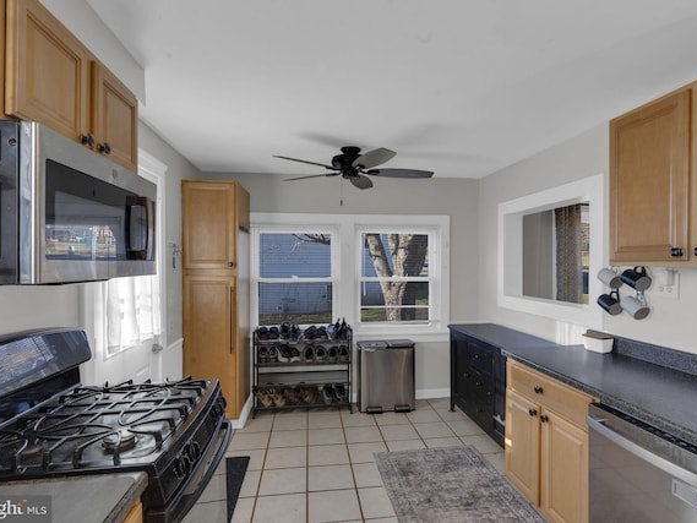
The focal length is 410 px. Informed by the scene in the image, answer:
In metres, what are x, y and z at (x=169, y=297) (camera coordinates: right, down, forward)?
(-1.43, 0.28, 3.28)

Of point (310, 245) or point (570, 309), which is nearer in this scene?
point (570, 309)

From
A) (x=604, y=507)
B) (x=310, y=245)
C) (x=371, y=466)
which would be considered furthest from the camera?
(x=310, y=245)

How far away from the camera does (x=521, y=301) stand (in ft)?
12.1

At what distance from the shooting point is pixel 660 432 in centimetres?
152

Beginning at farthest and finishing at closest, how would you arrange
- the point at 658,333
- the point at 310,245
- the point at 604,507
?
the point at 310,245, the point at 658,333, the point at 604,507

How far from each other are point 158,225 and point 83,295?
1163 mm

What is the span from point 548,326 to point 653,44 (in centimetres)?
218

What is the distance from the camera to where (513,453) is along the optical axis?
2.62m

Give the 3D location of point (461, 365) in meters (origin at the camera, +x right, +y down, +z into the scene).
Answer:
(1.09, 1.01, 3.90)

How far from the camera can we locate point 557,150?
317 cm

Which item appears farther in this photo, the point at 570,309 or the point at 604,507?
the point at 570,309

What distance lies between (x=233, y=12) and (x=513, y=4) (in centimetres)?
104

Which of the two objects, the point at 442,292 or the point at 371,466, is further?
the point at 442,292

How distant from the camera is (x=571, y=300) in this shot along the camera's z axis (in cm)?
400

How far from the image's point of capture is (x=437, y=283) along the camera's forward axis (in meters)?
4.56

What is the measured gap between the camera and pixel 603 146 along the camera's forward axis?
8.83ft

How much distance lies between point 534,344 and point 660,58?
2057mm

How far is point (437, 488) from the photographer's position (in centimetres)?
269

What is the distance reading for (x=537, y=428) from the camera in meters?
2.33

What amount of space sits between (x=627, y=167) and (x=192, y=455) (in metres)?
2.49

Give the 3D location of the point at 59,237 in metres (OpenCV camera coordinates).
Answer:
(-0.76, -0.06, 1.10)

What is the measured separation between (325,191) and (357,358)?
181cm
